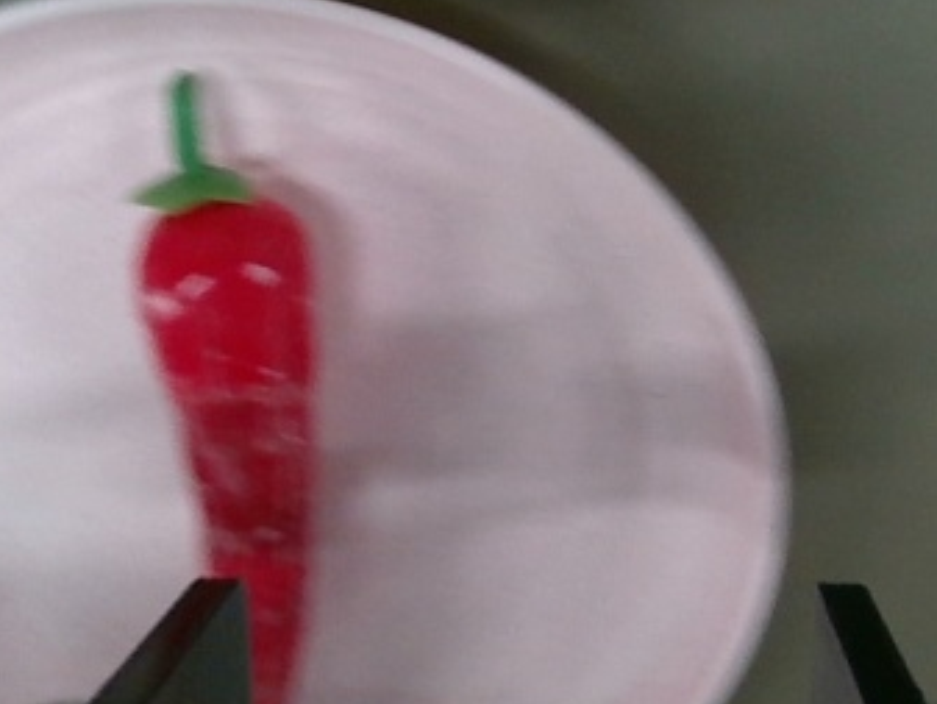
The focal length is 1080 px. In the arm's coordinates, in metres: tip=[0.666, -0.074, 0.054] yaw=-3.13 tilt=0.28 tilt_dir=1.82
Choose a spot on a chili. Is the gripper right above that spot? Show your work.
Chili: pixel (232, 418)
Where the gripper would land: (529, 439)
Offset right in the picture ≈ -0.052 m
Offset up in the picture ≈ 0.016 m
Picture right, in the arm's axes = (cos(yaw), sin(yaw)) = (cos(-3.13), sin(-3.13)) = (-1.000, -0.012)
Picture up, in the arm's axes = (-sin(yaw), cos(yaw)) = (0.012, -1.000)
Move = offset right * picture right + offset up * picture up = -0.052 * (-1.000, -0.012) + 0.016 * (0.012, -1.000) = (0.052, -0.015) m
New position = tip + move = (0.666, -0.074) + (0.052, -0.015) = (0.718, -0.089) m
Distance to move = sqrt(0.052^2 + (-0.015)^2) = 0.054 m
Lined up (within 0.02 m)? 0.054 >= 0.02, so no
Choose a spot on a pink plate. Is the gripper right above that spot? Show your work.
Pink plate: pixel (593, 363)
Where the gripper would land: (529, 439)
Offset right in the picture ≈ 0.013 m
Offset up in the picture ≈ 0.018 m
Picture right, in the arm's axes = (cos(yaw), sin(yaw)) = (cos(-3.13), sin(-3.13)) = (-1.000, -0.012)
Picture up, in the arm's axes = (-sin(yaw), cos(yaw)) = (0.012, -1.000)
Move = offset right * picture right + offset up * picture up = 0.013 * (-1.000, -0.012) + 0.018 * (0.012, -1.000) = (-0.013, -0.018) m
New position = tip + move = (0.666, -0.074) + (-0.013, -0.018) = (0.653, -0.092) m
Distance to move = sqrt((-0.013)^2 + (-0.018)^2) = 0.022 m
Lined up (within 0.02 m)? 0.022 >= 0.02, so no
